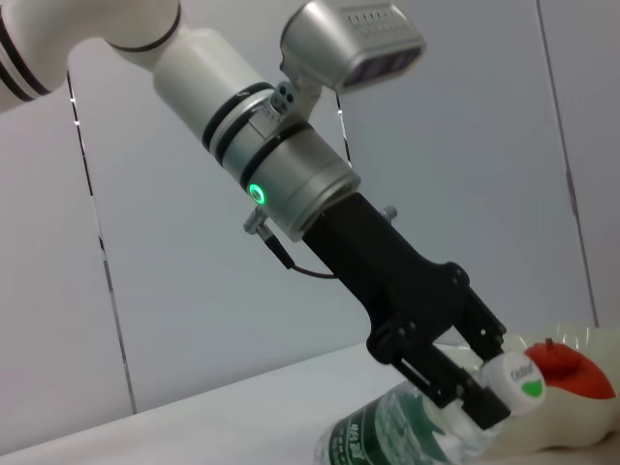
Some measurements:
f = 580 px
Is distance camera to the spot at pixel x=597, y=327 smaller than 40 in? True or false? true
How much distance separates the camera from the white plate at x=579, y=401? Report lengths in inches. 16.0
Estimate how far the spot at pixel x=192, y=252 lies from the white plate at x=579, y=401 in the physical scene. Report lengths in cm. 58.7
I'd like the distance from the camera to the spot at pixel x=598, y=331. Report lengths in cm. 57.4
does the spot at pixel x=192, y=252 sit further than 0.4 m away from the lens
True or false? true
